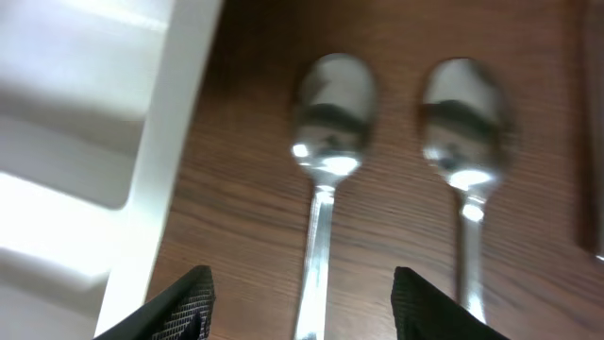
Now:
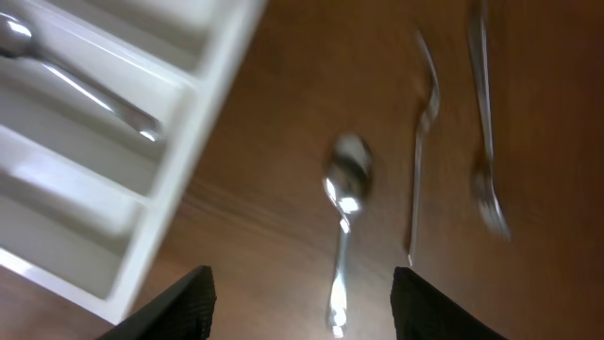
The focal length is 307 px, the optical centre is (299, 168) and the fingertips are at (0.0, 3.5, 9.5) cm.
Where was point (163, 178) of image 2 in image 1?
[144, 166]
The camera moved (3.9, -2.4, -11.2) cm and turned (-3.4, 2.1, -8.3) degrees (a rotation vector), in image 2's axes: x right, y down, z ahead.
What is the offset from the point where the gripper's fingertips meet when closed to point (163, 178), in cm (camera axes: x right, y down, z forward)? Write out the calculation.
In image 1: (144, 166)
Lens distortion: small
Without the rotation = (144, 166) rotated by (3.4, -2.1, 8.3) degrees = (132, 124)
Disparity in y = 124 − 178 = -54 px
Pixels from centre = 124 − 168 = -44 px
Depth = (focal length × move down − pixels from centre × move ahead) ÷ disparity = (307 × (-2.4) − (-44) × (-11.2)) ÷ (-54) = (-736.8 − 492.8) ÷ (-54) = -1229.6 ÷ (-54) = 22.8 cm
Right of the camera = (x − centre x) × depth ÷ focal length = (163 − 299) × 22.8 ÷ 307 = -10.1 cm
Down from the camera = (y − centre y) × depth ÷ focal length = (178 − 168) × 22.8 ÷ 307 = 0.7 cm
From the fingertips = (right, down, depth) − fingertips = (-10.1, 0.7, 22.8) − (0.0, 3.5, 9.5) = (-10.1, -2.8, 13.3) cm
Would the fingertips close on that exact spot? no
